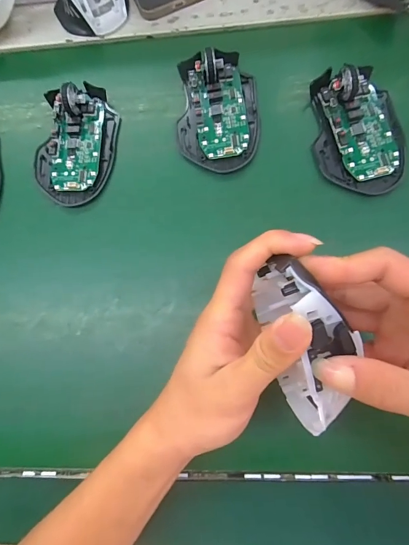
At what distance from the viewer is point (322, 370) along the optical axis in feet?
0.581

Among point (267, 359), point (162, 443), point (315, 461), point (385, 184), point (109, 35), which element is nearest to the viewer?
point (267, 359)

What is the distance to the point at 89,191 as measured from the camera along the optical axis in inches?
12.38

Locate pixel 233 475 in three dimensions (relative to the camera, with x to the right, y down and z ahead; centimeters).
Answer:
(2.3, 15.9, 27.2)

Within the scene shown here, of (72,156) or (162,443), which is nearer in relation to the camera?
(162,443)

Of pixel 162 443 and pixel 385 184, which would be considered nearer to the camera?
pixel 162 443

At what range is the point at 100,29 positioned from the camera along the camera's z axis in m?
0.343

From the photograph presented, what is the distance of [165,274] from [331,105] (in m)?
0.203

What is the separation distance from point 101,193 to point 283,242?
201mm

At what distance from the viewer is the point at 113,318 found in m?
0.293

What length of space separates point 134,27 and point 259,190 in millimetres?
216

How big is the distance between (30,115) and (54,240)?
0.437ft

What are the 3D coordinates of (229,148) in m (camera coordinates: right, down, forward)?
(0.022, -0.109, 0.305)

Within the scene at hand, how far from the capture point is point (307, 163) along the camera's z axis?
0.990ft

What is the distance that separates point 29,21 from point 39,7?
0.065ft

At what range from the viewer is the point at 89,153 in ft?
1.041

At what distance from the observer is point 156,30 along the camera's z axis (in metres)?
0.346

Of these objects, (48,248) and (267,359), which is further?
(48,248)

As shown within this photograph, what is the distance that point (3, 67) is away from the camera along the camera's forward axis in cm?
38.2

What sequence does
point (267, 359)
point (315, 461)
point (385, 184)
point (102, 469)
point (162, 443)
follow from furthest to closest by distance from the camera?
point (315, 461) > point (385, 184) > point (102, 469) > point (162, 443) > point (267, 359)

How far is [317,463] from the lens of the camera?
39.1 cm

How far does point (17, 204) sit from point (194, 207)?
16.6cm

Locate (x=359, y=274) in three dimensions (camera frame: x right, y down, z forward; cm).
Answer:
(8.0, 0.1, 17.9)
